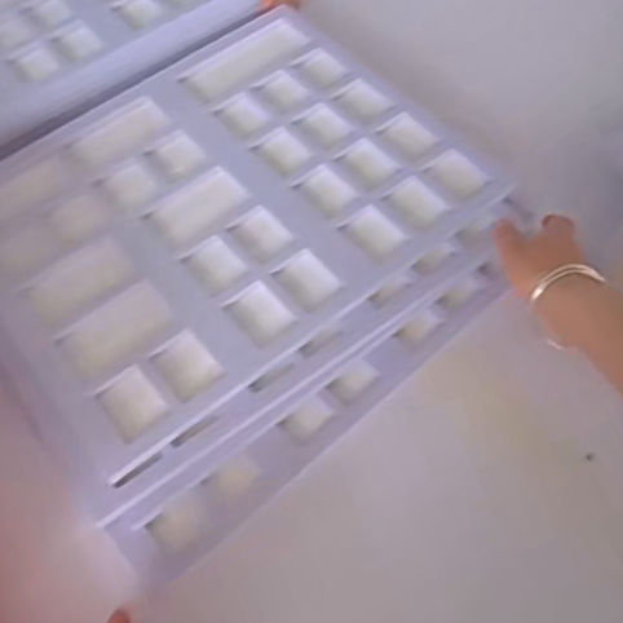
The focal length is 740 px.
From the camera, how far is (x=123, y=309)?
61.5 centimetres

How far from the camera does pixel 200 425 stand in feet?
1.85

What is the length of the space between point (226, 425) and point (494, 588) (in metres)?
0.23

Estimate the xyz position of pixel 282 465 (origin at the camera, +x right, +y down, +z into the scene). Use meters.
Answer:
(-0.022, 0.117, 0.564)

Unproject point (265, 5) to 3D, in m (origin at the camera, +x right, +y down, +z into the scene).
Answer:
(-0.049, -0.327, 0.791)

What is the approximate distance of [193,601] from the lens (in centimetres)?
52.3

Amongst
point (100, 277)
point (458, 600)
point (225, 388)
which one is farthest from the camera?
point (100, 277)

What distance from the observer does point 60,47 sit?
0.75 m

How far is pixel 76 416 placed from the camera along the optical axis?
570 mm

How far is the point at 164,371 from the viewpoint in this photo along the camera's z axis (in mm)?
579

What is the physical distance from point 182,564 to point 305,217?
0.995 feet

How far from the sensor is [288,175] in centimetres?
68.3

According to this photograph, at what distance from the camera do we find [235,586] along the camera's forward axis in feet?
1.72

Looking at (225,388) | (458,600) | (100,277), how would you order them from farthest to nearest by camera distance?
1. (100,277)
2. (225,388)
3. (458,600)

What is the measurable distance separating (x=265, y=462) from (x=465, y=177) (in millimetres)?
311

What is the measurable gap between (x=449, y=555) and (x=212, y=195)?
0.37m

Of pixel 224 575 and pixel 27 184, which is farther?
pixel 27 184

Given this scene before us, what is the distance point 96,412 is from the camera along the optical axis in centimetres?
56.8

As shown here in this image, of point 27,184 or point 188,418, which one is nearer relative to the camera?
point 188,418

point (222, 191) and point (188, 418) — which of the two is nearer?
point (188, 418)

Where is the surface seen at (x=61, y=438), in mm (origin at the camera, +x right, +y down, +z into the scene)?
(-190, 97, 566)

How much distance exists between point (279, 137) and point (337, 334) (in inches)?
8.46

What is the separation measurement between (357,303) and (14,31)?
0.47 m
